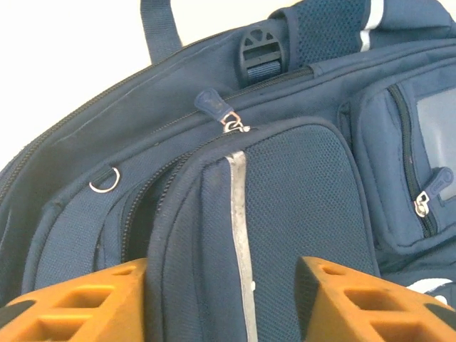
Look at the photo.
To keep clear of the navy strap located at (x=162, y=35), which way should the gripper head, right or left, from the camera's view?
A: left
B: right
=> B
In a right-to-left scan of the image, is the bag located at (x=323, y=92) met after or before the midpoint?
A: before
B: after
=> A
Reading the photo left to right like a line of English text, do you come to the bag located at (x=323, y=92) before or after the photo's centre?
A: before
B: after
=> B
